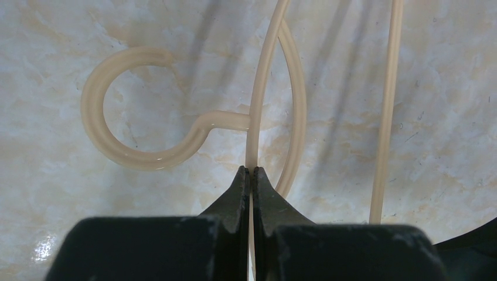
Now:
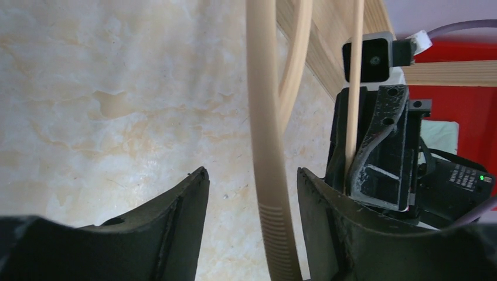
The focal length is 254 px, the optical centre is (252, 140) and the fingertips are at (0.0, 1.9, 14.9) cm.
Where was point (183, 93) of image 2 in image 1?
[333, 104]
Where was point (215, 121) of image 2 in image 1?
[369, 138]
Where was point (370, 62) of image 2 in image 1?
out of view
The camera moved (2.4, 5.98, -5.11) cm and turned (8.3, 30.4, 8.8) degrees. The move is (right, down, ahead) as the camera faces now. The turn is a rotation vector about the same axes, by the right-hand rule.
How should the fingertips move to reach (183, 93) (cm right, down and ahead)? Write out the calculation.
In image 1: (333, 104)
Lens distortion: small
Without the rotation = (333, 104) rotated by (-8.3, -30.4, -8.8) degrees = (191, 141)
Parallax in y = 141 - 93 = 48 px
Pixels from centre = 141 - 140 = 1 px
Depth = (focal length * move down - pixels from centre * move ahead) / parallax = (254 * 5.98 - 1 * (-5.11)) / 48 = (1518.92 - (-5.11)) / 48 = 1524.03 / 48 = 31.8 cm
Right of the camera ~ -8.8 cm
Down from the camera ~ -6.0 cm
From the fingertips = (right, down, depth) - fingertips = (-8.8, -6.0, 31.8) - (0.0, 1.9, 14.9) = (-8.8, -7.9, 16.9) cm
Between the fingers? no
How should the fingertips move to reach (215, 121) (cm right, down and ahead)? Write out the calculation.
In image 1: (369, 138)
Lens distortion: small
Without the rotation = (369, 138) rotated by (-8.3, -30.4, -8.8) degrees = (229, 168)
Parallax in y = 168 - 121 = 47 px
Pixels from centre = 168 - 140 = 28 px
Depth = (focal length * move down - pixels from centre * move ahead) / parallax = (254 * 5.98 - 28 * (-5.11)) / 47 = (1518.92 - (-143.08)) / 47 = 1662 / 47 = 35.4 cm
Right of the camera = (x - centre x) * depth / focal length = (215 - 252) * 35.4 / 254 = -5.2 cm
Down from the camera = (y - centre y) * depth / focal length = (121 - 140) * 35.4 / 254 = -2.6 cm
From the fingertips = (right, down, depth) - fingertips = (-5.2, -2.6, 35.4) - (0.0, 1.9, 14.9) = (-5.2, -4.5, 20.5) cm
Between the fingers? no
